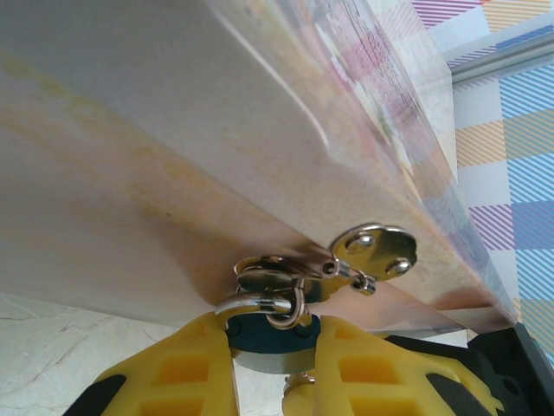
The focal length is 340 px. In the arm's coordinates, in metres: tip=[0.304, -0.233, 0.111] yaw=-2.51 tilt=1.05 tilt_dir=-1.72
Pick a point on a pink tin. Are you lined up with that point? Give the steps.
Pink tin: at (174, 130)
Spot straight below the gripper: (113, 316)
Error right in the picture: about -0.052 m (measured in the arm's xy plane; from this camera angle, the point appears right of the landing spot)
Error up in the picture: about 0.036 m
Picture right, in the arm's axes = (cos(yaw), sin(yaw)) = (cos(-2.51), sin(-2.51)) = (-0.807, -0.590)
Picture up, in the arm's axes = (-sin(yaw), cos(yaw)) = (0.590, -0.807)
Move = error right * picture right + error up * picture up = -0.052 * (-0.807, -0.590) + 0.036 * (0.590, -0.807) = (0.063, 0.002) m
Target = tip + move = (0.304, -0.233) + (0.063, 0.002) = (0.367, -0.231) m
Distance to move = sqrt(0.063^2 + 0.002^2) = 0.063 m
Lined up (within 0.02 m)? 0.063 >= 0.02, so no
